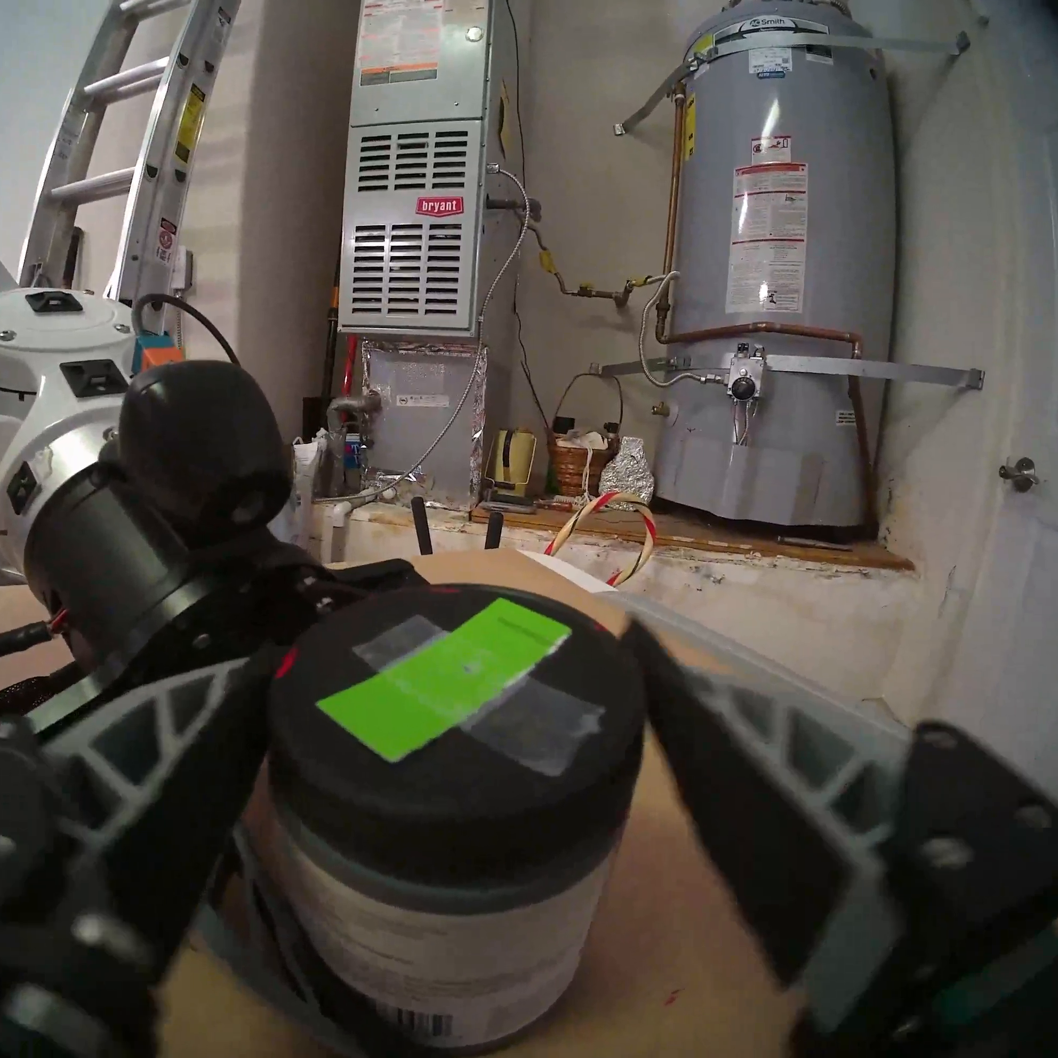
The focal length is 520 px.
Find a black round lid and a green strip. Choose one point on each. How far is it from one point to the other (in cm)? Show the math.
Black round lid: pixel (454, 813), depth ~ 7.2 cm
Green strip: pixel (411, 703), depth ~ 8.8 cm
Gap in the image plane ~ 1.3 cm
Depth gap = 8.8 - 7.2 = 1.6 cm
Total distance = sqrt(gap in the image plane**2 + depth gap**2) = sqrt(1.3**2 + 1.6**2) = 2.1 cm
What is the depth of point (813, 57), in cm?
103.3
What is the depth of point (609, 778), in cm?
7.9
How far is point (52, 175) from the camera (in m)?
1.032
